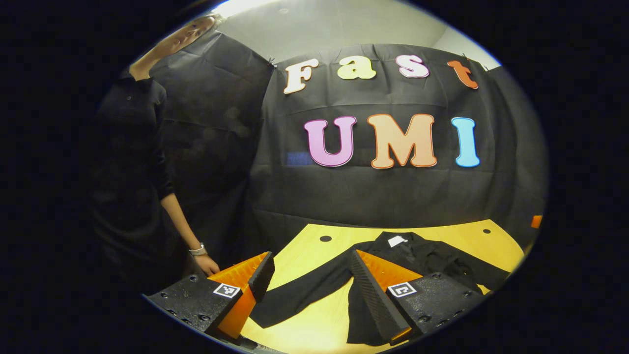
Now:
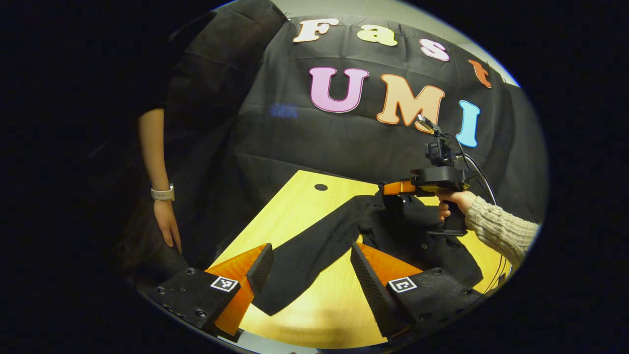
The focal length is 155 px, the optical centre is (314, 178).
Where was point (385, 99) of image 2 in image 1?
[376, 143]
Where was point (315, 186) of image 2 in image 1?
[321, 238]
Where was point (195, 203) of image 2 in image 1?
[220, 252]
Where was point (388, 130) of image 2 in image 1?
[386, 174]
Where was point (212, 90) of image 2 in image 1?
[221, 158]
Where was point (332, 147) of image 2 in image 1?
[337, 199]
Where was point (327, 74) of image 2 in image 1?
[319, 128]
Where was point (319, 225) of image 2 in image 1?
[315, 274]
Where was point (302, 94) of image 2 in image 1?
[303, 151]
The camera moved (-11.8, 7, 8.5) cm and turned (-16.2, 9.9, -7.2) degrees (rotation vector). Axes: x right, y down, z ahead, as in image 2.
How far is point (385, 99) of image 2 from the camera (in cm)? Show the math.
Same point in image 1: (376, 143)
Lens distortion: too large to triangulate
Depth ≈ 60.7 cm
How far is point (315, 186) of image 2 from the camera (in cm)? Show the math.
Same point in image 1: (321, 238)
Lens distortion: too large to triangulate
Depth ≈ 59.6 cm
